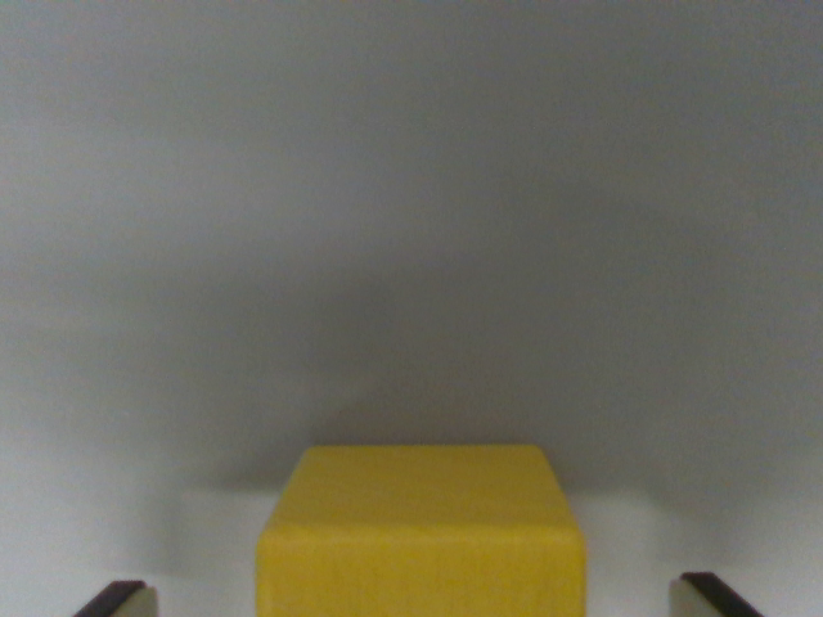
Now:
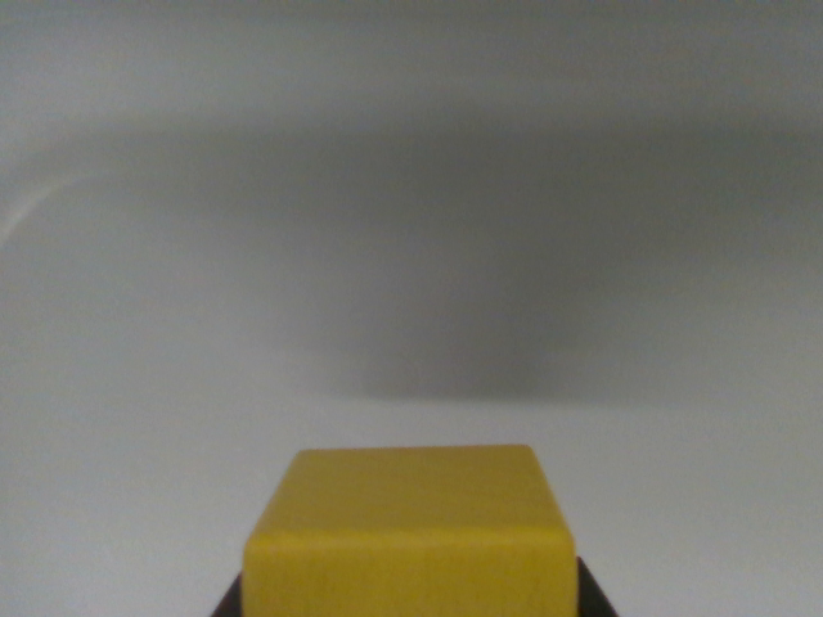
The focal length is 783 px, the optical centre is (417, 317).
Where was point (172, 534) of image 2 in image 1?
[29, 538]
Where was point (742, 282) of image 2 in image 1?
out of view
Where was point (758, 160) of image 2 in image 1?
out of view
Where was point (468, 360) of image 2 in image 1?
[469, 280]
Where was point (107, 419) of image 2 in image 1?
out of view
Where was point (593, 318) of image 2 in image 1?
[659, 215]
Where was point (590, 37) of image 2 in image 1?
out of view
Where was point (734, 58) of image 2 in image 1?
out of view
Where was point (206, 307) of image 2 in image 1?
[71, 196]
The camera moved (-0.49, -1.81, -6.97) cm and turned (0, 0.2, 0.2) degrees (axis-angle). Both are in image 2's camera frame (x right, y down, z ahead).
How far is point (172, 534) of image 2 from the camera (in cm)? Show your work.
Match in image 1: (29, 538)
Lens distortion: small
Corrected for the turn = (29, 538) rotated by (0, -0.2, -0.2) degrees = (26, 540)
Shift in x = 26 - 172 = -146 px
Pixels from centre = 26 - 417 = -391 px
Depth = (focal length · move right - pixels from centre · move ahead) / shift = (783 · (-0.49) - (-391) · (-6.97)) / (-146) = (-383.67 - 2725.27) / (-146) = -3108.94 / (-146) = 21.3 cm
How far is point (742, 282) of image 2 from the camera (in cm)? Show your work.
Match in image 1: out of view, so can't triangulate
Depth by eye ≈ 20.5 cm
